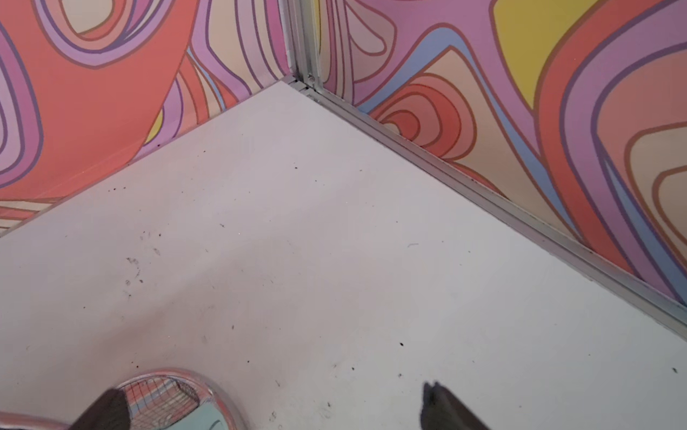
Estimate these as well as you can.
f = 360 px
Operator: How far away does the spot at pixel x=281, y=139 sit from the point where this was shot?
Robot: 46.1 cm
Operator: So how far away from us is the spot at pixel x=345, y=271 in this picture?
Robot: 33.9 cm
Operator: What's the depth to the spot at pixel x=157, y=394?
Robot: 26.7 cm
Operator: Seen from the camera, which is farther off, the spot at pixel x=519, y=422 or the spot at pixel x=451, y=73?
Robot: the spot at pixel x=451, y=73
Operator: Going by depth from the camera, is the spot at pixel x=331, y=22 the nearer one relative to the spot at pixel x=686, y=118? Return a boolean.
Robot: false
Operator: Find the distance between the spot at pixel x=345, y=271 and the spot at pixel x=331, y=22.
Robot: 35.0 cm
